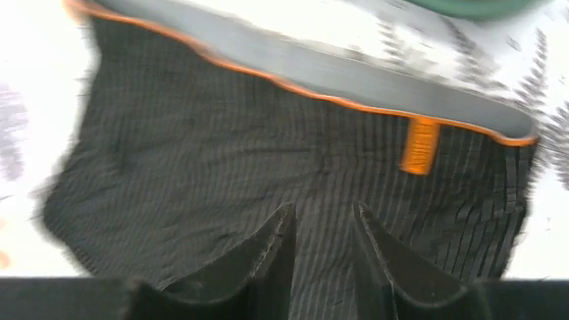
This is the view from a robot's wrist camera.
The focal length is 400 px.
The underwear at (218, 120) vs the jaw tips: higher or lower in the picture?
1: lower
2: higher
2

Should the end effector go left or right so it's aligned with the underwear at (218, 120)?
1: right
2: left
2

